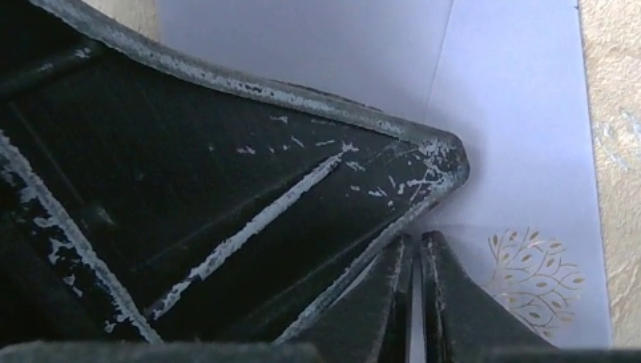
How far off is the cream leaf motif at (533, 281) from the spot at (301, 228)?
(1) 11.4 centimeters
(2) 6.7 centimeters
2
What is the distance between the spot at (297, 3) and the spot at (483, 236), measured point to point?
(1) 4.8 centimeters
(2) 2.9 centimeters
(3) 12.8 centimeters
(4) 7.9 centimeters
4
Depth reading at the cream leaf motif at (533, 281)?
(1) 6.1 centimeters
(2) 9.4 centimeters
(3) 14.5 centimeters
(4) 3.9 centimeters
3
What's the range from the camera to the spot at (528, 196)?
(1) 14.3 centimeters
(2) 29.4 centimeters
1
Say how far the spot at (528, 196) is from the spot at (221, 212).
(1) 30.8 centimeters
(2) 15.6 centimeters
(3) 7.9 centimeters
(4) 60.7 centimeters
3
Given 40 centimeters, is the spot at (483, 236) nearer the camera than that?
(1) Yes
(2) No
1
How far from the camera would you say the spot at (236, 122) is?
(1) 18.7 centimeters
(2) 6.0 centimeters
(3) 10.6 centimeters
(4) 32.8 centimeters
3
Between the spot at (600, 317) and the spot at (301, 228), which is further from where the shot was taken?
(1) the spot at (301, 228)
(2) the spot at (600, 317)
2
